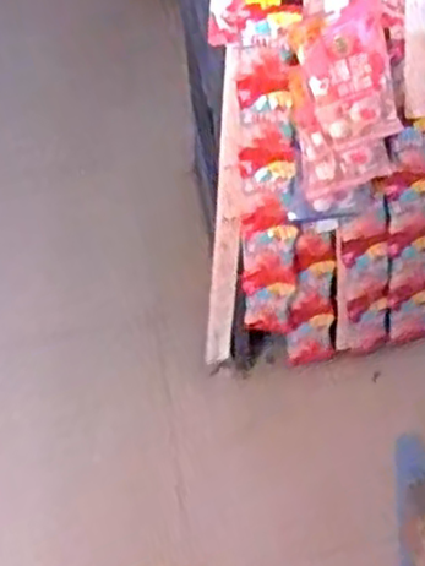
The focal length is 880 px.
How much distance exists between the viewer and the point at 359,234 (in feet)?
5.282

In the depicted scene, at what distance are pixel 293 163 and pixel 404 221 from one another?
29.4 centimetres

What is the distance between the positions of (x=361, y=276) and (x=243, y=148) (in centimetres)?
38.9

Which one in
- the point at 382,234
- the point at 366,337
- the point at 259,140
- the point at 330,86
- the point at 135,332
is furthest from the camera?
the point at 135,332

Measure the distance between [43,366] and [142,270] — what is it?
1.011ft

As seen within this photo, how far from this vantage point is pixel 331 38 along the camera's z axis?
4.308ft

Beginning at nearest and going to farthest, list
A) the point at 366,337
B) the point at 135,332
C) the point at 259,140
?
the point at 259,140 < the point at 366,337 < the point at 135,332

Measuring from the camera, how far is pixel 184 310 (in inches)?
82.57

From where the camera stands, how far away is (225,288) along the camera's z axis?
5.447 ft

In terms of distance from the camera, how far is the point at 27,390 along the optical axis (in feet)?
6.798

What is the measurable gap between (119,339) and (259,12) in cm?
98.4

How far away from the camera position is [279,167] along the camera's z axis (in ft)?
4.751

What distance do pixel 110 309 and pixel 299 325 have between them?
529mm

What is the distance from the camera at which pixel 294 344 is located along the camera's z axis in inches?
72.14

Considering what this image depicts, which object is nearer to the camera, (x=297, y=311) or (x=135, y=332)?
(x=297, y=311)

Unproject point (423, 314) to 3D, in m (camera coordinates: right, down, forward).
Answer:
(0.425, 0.065, 1.779)

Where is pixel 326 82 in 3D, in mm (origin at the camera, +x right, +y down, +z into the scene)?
(170, -301, 1304)

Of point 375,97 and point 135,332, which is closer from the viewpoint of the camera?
point 375,97

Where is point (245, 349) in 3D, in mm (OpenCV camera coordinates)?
(68, 129, 1793)

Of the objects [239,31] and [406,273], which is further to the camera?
[406,273]

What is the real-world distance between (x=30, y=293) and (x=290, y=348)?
26.88 inches

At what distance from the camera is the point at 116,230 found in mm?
2257

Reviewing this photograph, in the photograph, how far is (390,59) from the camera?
4.584 feet
